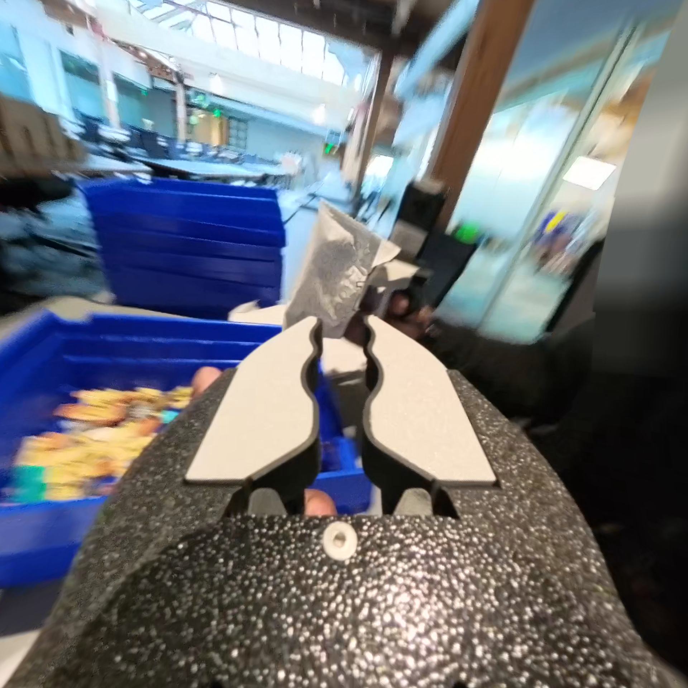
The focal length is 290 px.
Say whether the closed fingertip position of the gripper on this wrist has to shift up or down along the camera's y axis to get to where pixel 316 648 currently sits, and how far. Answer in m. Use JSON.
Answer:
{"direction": "down", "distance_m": 0.051}

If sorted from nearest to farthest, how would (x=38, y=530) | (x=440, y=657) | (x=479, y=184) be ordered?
1. (x=440, y=657)
2. (x=38, y=530)
3. (x=479, y=184)

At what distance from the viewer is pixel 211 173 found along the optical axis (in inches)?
142.55

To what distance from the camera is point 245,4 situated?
4279mm

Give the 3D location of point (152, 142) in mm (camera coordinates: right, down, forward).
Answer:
(-2537, -2675, 3830)

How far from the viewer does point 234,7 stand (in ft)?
14.081

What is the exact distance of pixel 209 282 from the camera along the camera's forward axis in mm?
511

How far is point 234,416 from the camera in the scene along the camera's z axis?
0.076m

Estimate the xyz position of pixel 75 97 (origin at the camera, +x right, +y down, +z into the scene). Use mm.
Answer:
(-4448, -4080, 4781)

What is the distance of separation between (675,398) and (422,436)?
0.344m

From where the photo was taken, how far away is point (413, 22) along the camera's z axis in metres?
4.434

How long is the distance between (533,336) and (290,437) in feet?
11.538

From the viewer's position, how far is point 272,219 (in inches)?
18.86

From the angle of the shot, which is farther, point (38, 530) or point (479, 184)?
point (479, 184)

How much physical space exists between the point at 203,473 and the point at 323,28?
6.609 m

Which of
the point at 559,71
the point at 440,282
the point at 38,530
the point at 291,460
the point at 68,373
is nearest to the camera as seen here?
the point at 291,460

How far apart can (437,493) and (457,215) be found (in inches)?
173.97

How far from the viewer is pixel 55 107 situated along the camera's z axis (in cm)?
455.9

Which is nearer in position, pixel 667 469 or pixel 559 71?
pixel 667 469

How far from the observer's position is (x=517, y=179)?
2970 millimetres

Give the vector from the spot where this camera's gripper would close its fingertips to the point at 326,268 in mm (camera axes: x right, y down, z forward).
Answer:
(-11, -39, 46)

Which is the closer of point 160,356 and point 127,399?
point 127,399

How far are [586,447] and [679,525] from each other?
10.3 cm

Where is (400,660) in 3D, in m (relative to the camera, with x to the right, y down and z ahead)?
(0.007, 0.041, 0.038)

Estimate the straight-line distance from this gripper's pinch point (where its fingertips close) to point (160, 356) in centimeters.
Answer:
28.5

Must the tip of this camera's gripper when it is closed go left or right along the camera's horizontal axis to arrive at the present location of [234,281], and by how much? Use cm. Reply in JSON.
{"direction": "left", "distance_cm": 19.7}

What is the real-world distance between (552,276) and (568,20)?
7.372ft
